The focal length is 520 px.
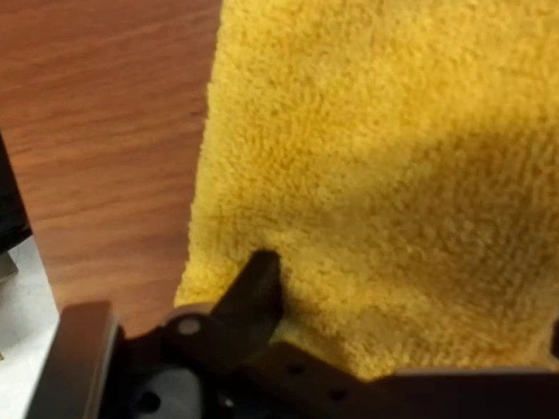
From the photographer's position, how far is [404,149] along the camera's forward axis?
127 mm

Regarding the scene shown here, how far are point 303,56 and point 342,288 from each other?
0.203 ft

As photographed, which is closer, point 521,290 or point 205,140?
point 521,290

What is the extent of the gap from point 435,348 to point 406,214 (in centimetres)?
3.7

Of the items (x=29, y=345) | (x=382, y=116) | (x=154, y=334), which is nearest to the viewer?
(x=154, y=334)

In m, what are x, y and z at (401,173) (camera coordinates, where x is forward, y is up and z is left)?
(0.128, 0.009, -0.031)

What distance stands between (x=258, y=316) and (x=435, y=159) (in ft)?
0.19

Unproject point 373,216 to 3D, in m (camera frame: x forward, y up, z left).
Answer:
(0.133, -0.002, -0.025)

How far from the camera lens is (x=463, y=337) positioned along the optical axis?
133 mm

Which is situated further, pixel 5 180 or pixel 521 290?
pixel 5 180

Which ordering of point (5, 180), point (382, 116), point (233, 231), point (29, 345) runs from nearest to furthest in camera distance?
point (382, 116)
point (233, 231)
point (5, 180)
point (29, 345)

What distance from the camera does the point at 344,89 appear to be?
0.426ft

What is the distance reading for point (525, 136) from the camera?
0.12m

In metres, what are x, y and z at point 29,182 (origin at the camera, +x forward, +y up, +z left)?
(0.175, 0.009, 0.080)

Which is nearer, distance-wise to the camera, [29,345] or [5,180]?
[5,180]

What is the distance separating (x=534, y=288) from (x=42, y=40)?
15.6 centimetres

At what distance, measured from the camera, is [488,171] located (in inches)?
4.76

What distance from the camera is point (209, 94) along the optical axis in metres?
0.14

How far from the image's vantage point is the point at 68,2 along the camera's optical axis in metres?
0.15

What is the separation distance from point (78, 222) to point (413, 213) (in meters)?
0.11

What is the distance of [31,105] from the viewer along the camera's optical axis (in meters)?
0.17

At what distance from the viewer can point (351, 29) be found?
0.13 m
